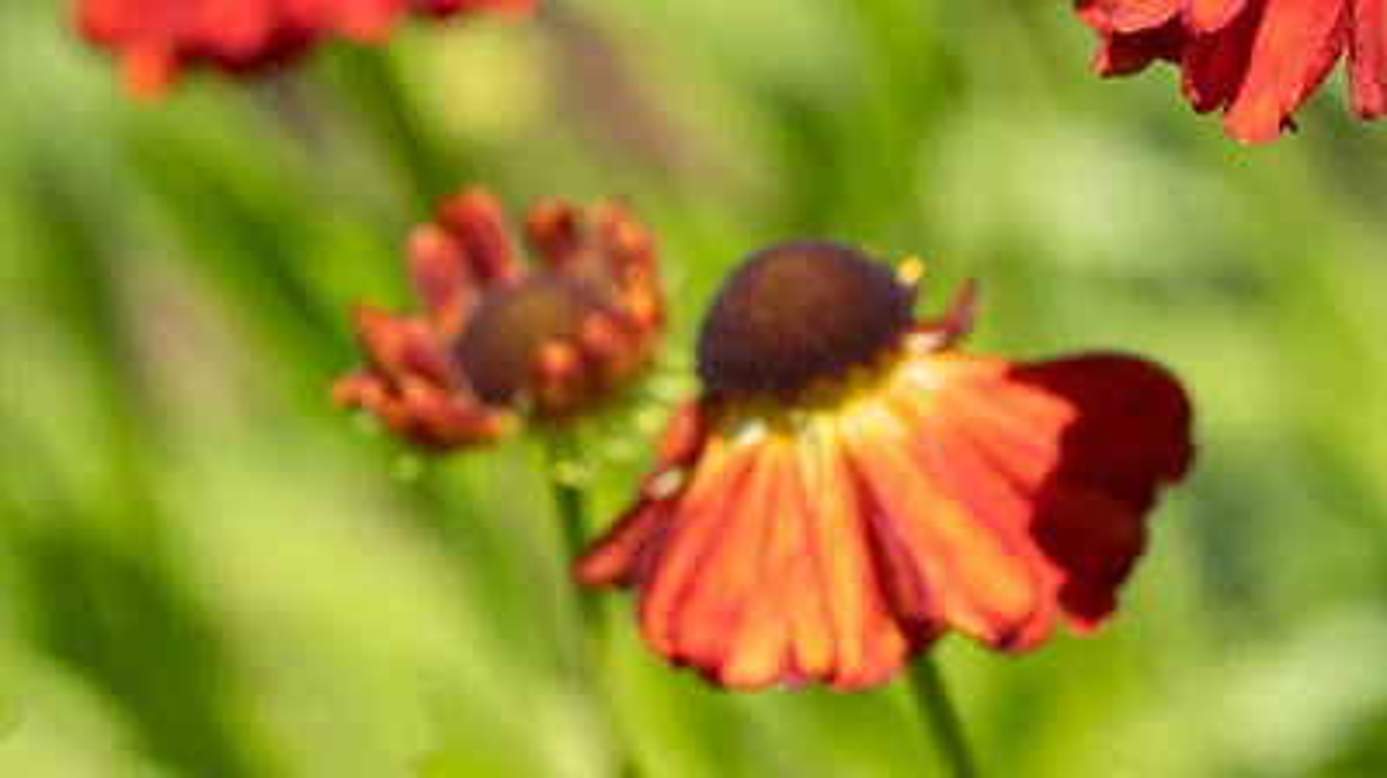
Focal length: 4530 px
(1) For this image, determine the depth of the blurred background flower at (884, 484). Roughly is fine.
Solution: It's 28 centimetres away.
